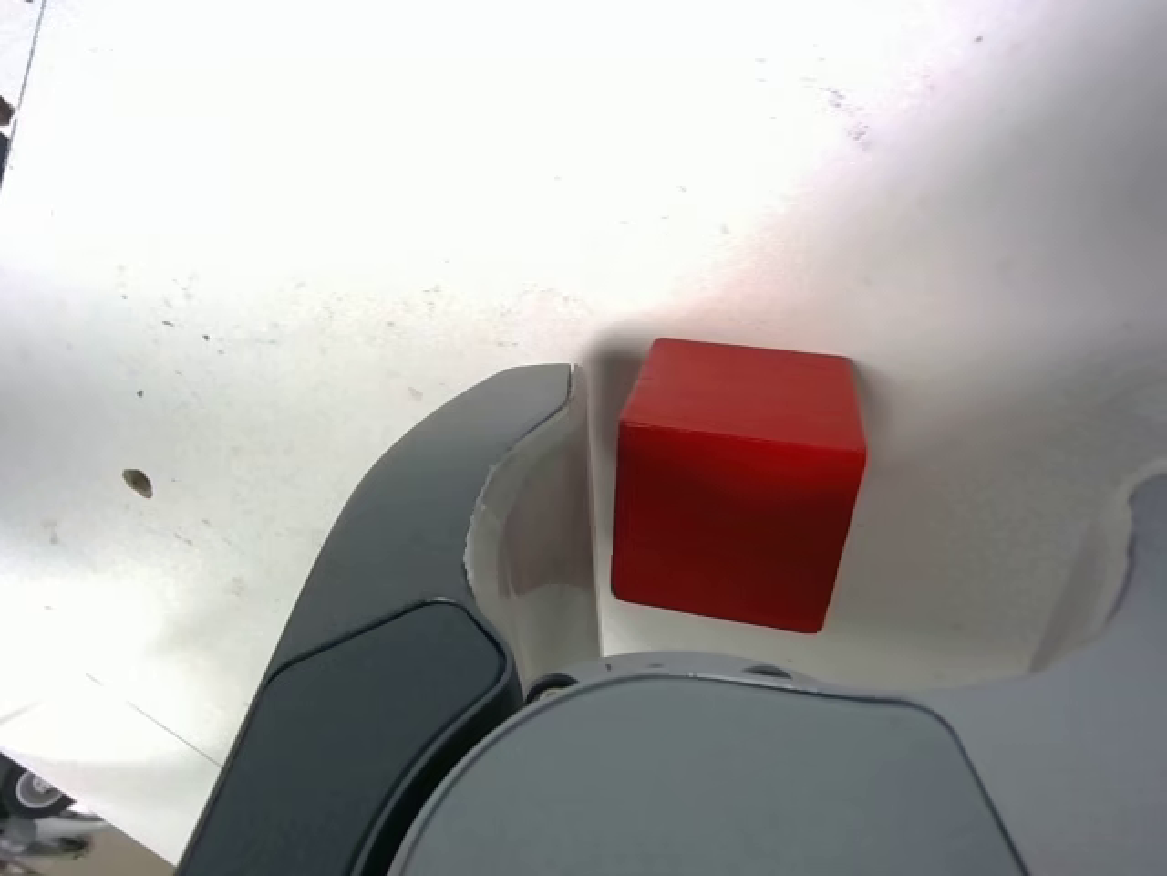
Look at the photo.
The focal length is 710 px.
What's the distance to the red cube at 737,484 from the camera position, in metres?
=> Estimated at 0.119m.
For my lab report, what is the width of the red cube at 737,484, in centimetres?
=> Roughly 3.9cm.
